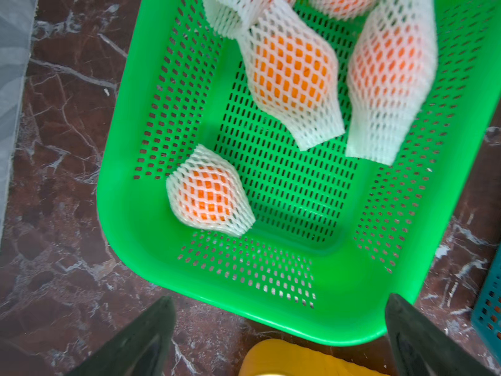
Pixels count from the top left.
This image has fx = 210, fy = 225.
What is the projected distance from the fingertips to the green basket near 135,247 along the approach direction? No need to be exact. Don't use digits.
sixty-eight millimetres
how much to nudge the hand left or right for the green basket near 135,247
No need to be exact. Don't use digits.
one hundred fourteen millimetres left
